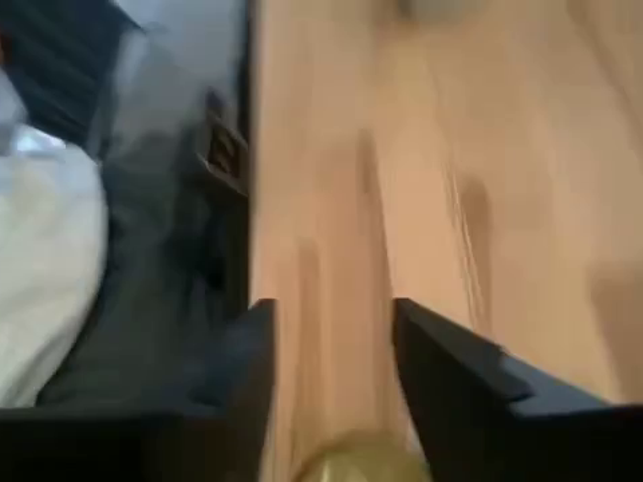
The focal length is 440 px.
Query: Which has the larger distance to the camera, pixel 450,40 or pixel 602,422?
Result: pixel 450,40
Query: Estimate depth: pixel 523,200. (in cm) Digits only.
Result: 22.8
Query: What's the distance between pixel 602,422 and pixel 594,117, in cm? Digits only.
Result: 22.9
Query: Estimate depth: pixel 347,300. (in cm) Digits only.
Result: 25.3
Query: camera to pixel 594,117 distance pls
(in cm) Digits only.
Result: 22.8
